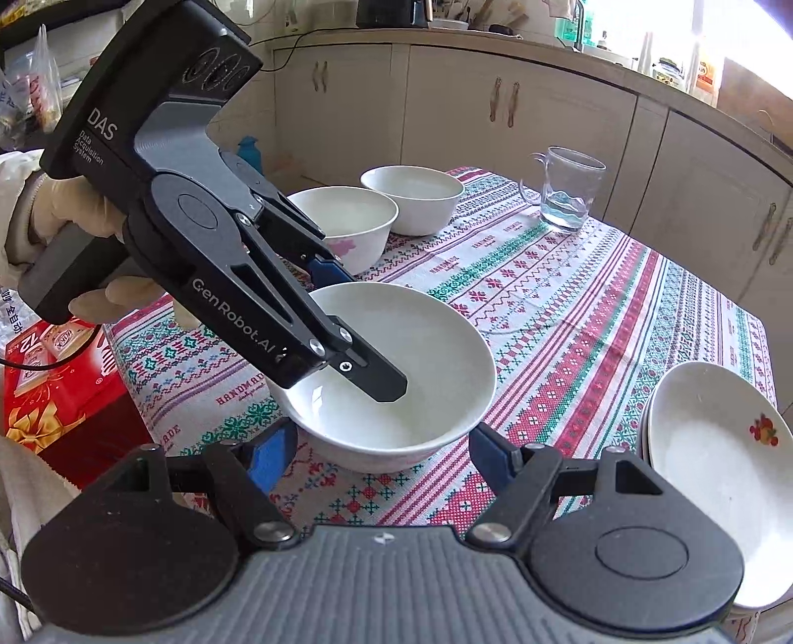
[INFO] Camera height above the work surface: 18.5 centimetres
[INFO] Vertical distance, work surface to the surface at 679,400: 2.6 centimetres
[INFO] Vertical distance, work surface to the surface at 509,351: 0.0 centimetres
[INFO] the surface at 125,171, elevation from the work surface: 15.6 centimetres
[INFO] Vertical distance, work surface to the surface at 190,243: 13.7 centimetres
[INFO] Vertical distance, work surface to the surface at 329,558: 12.4 centimetres
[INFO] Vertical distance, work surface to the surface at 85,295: 9.6 centimetres
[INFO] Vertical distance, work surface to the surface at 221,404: 0.0 centimetres
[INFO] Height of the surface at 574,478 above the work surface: 10.6 centimetres
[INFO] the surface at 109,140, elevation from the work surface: 16.9 centimetres
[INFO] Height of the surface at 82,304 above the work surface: 9.2 centimetres
